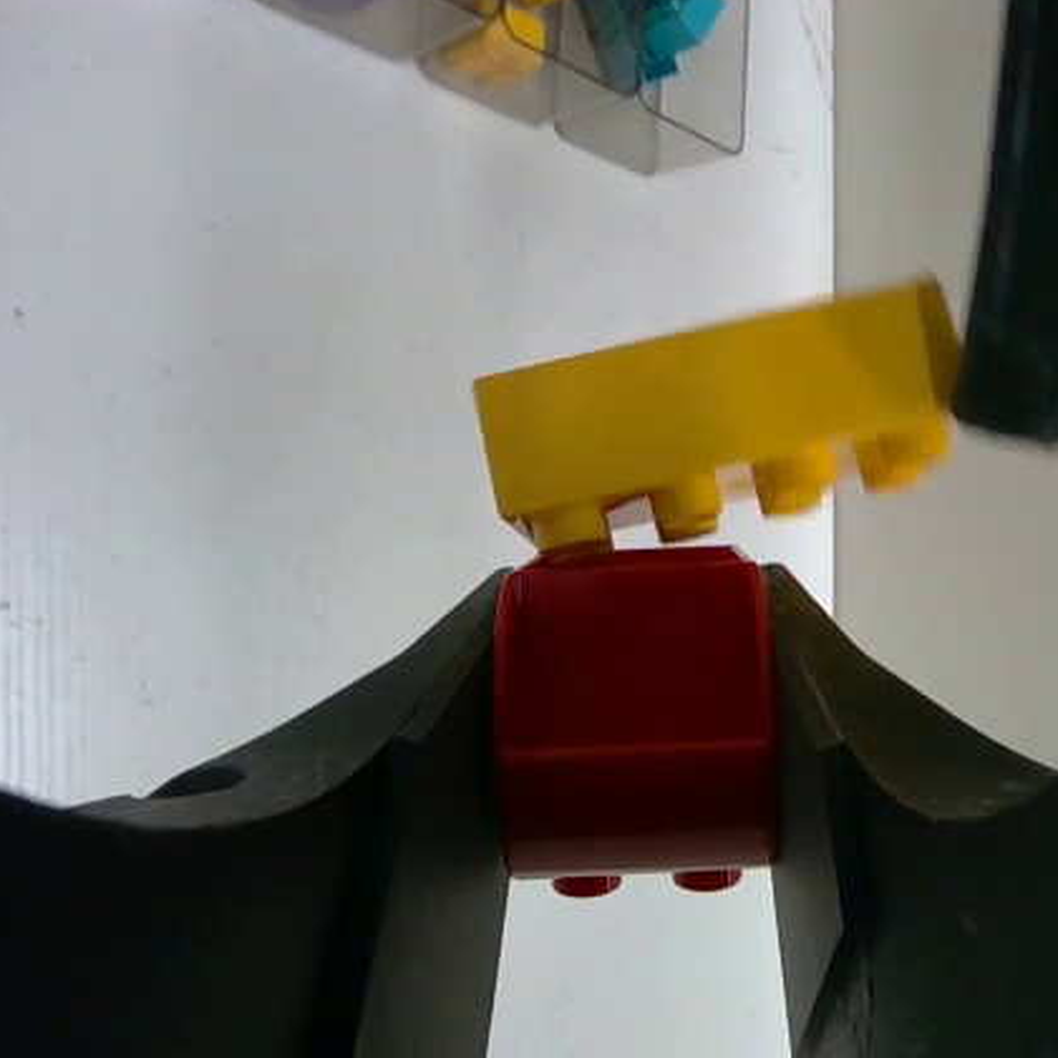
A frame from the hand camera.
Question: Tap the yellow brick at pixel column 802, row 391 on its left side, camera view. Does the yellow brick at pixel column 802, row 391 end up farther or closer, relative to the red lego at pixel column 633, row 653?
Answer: farther

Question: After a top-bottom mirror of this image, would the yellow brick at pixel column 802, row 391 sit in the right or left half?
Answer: right

